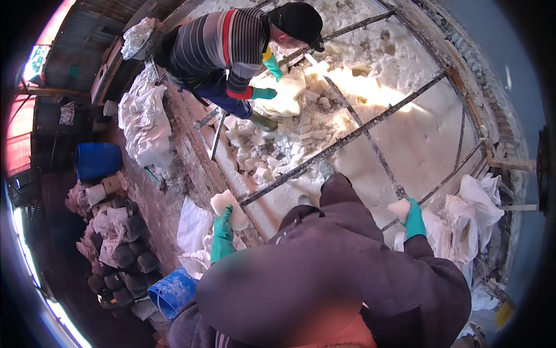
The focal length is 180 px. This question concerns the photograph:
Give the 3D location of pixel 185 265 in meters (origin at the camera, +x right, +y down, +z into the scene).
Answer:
(-0.866, 0.870, 1.337)

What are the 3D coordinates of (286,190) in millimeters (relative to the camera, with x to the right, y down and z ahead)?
(64, 146, 1428)

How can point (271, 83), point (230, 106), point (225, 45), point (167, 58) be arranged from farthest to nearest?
point (271, 83) → point (230, 106) → point (167, 58) → point (225, 45)

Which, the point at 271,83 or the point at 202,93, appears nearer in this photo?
the point at 202,93

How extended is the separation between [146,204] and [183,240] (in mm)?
883

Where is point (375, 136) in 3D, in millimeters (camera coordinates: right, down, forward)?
(752, -275, 1231)

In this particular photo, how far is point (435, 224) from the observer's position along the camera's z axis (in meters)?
0.851

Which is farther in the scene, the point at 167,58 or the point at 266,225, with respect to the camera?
the point at 266,225

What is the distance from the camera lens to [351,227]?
354mm

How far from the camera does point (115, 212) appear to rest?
1.753 metres

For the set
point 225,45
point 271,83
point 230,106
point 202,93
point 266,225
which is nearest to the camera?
point 225,45

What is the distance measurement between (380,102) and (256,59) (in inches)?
42.23

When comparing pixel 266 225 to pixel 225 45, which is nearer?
pixel 225 45

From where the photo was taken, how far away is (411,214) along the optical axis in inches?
19.97

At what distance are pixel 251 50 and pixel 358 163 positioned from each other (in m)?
1.099

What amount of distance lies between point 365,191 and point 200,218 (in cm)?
165.1

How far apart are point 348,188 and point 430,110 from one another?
1250 millimetres

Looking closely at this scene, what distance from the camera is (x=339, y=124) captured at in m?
1.322

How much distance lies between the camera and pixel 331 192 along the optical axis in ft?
2.287

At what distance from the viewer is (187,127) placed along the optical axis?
1.508m

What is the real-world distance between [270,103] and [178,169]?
53.77 inches

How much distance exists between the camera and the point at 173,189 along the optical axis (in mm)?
1919

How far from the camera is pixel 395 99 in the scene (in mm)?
1144
